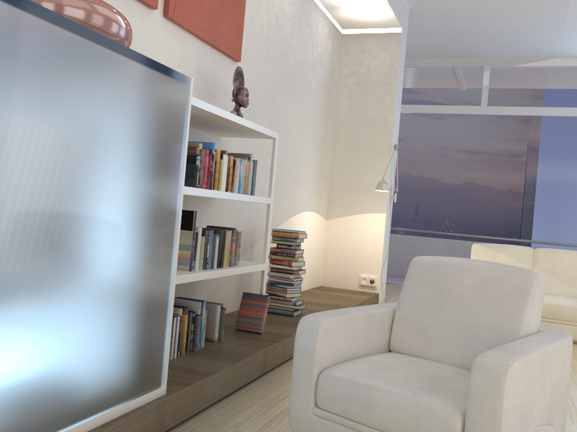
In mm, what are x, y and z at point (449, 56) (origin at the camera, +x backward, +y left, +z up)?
(-8796, -2460, 2435)

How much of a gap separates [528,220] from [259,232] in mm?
5114

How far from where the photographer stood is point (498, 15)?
691 cm

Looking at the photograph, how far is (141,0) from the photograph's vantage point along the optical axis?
3231 mm

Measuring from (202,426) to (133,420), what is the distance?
0.44m

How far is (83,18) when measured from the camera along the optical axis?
2.06 metres

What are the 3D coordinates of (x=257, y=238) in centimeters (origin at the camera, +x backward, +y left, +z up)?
(-505, 27, -20)

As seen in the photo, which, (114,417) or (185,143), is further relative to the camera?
(185,143)

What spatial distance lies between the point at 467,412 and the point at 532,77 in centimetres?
848

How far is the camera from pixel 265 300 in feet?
13.2

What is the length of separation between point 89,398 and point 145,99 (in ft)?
3.69

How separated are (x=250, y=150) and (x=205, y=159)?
1.49 meters

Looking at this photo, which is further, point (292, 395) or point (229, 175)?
point (229, 175)

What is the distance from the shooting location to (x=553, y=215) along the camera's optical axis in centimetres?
840

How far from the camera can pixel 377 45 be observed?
6.74 metres

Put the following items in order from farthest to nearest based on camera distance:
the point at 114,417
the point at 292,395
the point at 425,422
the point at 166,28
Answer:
the point at 166,28 → the point at 292,395 → the point at 114,417 → the point at 425,422

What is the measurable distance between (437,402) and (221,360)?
1444 millimetres

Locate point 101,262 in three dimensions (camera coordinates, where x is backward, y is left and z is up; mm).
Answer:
(-2091, 667, -167)

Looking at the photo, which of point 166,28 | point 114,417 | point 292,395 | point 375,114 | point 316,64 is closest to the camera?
point 114,417

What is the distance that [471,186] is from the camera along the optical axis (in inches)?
574

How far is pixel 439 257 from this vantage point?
2.84 meters

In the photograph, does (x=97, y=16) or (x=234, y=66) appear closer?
(x=97, y=16)

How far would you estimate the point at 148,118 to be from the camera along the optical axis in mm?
2277
